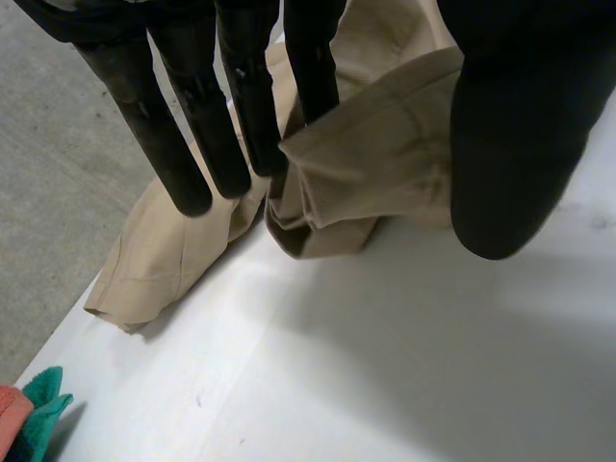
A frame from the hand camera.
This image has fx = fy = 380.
### From where the camera sits, does the surface at (261, 299) lie nearer than the surface at (32, 302)?
Yes.

### How far back from the lens is the surface at (146, 447)? Measure in inches. A rough figure will do.
From where the picture was taken, the surface at (146, 447) is about 8 inches away.

### What's the spatial distance between the surface at (261, 299) and the surface at (472, 278)? Measure in inches. A rough figure will do.
The 3D distance between the surface at (261, 299) and the surface at (472, 278) comes to 5 inches.

### Which has more distance from the camera: the surface at (255, 236) or the surface at (472, 278)?
Between the surface at (255, 236) and the surface at (472, 278), the one that lies farther from the camera is the surface at (255, 236).

### Tell me how far into the scene the surface at (387, 370) sits, measured from the camera. Measure in inches. A rough figure will do.
Along the camera's viewing axis, the surface at (387, 370) is 5 inches out.

### Quick one: depth of the surface at (255, 294)? Measure in inches. A rough figure will do.
From the viewpoint of this photo, the surface at (255, 294) is 9 inches away.

